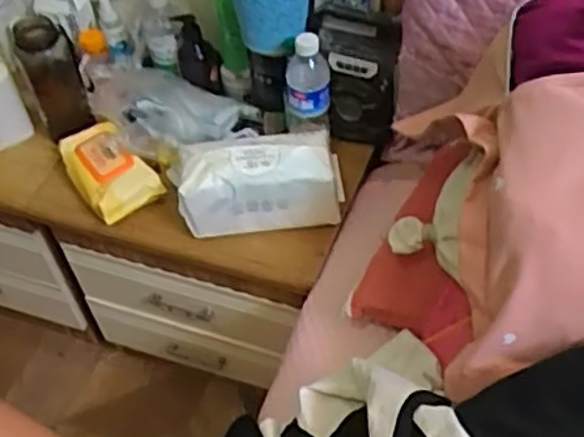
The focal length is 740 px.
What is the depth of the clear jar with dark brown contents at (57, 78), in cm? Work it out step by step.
Endpoints: (28, 15), (79, 131)
Actual span ≈ 20.0 cm
Apparent span = √((79 − 28)² + (131 − 15)²) = 127 px
Depth = focal length × actual span / apparent span = 740 × 20.0 / 127 = 116.5 cm
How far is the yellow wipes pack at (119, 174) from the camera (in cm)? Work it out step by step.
Endpoints: (83, 130), (136, 211)
Actual span ≈ 14.9 cm
Apparent span = √((136 − 83)² + (211 − 130)²) = 97 px
Depth = focal length × actual span / apparent span = 740 × 14.9 / 97 = 113.7 cm
